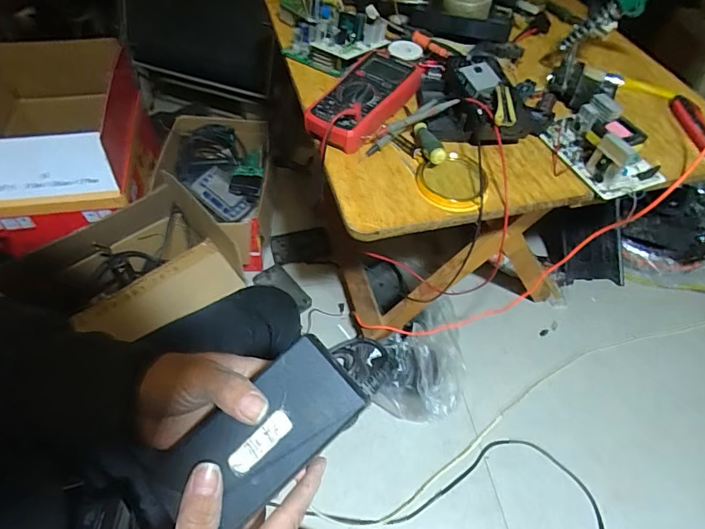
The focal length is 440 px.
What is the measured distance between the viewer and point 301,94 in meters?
0.683

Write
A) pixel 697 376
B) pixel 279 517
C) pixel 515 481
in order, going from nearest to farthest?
pixel 279 517, pixel 515 481, pixel 697 376

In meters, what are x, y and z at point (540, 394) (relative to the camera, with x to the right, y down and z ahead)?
(0.417, 0.290, 0.973)

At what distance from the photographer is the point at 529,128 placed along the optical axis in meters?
0.594

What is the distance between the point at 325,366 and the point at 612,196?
465 mm

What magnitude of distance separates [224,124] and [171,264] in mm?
558

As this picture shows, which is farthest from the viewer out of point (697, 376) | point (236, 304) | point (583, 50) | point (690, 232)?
point (690, 232)

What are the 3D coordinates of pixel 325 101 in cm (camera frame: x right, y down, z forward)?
(-3.6, -21.9, 58.7)

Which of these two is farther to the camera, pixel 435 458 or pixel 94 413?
pixel 435 458

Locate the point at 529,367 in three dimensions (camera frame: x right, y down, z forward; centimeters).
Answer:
(41.1, 23.9, 101.6)

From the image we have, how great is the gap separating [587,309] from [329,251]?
67.3 centimetres

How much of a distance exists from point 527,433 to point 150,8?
1372mm

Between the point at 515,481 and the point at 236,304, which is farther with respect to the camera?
the point at 515,481

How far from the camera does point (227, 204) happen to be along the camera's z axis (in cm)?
102.8

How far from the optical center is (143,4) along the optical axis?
3.717 feet

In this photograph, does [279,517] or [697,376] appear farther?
[697,376]

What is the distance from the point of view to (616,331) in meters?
1.052

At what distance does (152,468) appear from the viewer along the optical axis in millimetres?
448

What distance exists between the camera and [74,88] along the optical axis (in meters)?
1.015

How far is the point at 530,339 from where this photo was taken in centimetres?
105.6

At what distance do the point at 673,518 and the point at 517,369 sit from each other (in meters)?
0.379

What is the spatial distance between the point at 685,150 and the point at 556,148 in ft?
0.688

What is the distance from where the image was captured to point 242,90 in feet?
3.788
